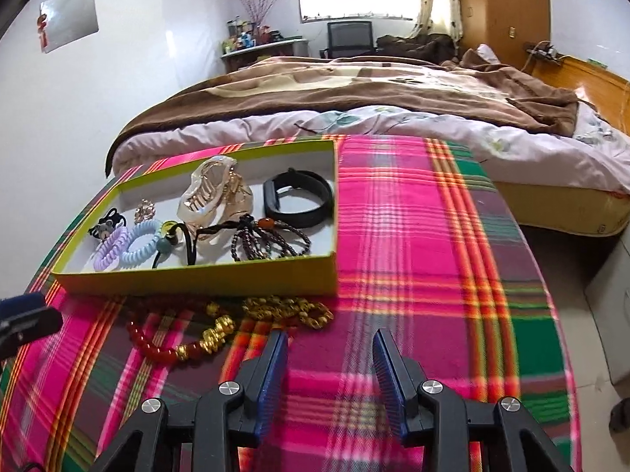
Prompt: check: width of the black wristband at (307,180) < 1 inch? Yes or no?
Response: no

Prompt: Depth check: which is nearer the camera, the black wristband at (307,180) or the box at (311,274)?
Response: the box

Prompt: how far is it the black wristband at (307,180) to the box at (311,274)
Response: 4.3 inches

